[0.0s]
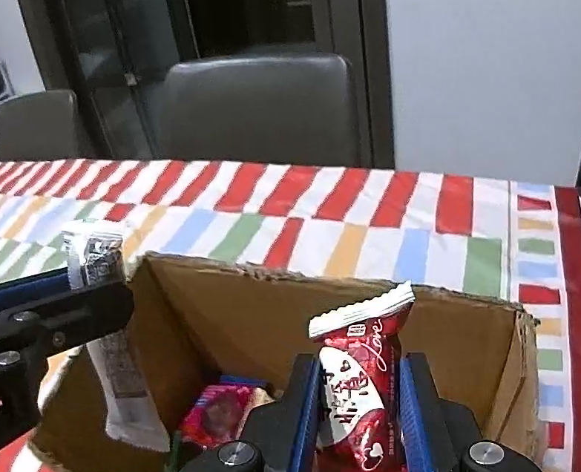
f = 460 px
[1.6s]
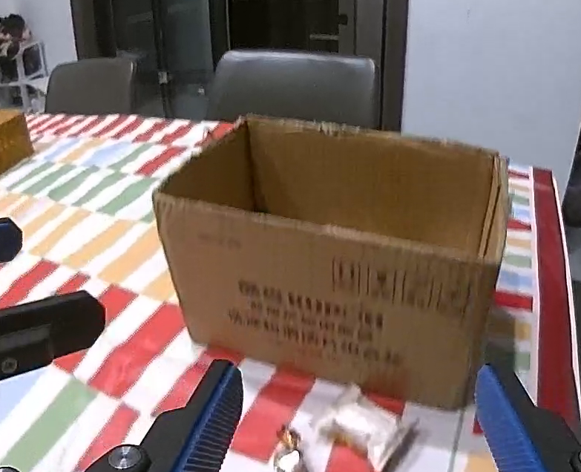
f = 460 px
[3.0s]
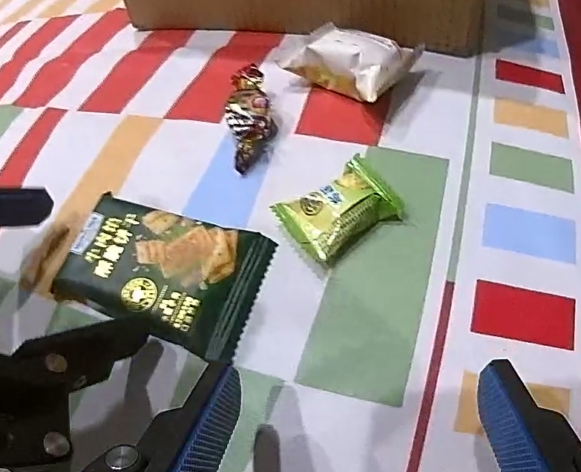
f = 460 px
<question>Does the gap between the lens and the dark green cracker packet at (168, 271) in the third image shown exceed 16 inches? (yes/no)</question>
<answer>no</answer>
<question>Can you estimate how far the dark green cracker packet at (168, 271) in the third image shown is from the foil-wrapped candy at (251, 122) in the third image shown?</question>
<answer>3.0 inches</answer>
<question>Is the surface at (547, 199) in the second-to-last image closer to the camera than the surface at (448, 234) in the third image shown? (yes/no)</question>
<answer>no</answer>
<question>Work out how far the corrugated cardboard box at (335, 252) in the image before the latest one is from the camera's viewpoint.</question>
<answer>10.3 inches</answer>
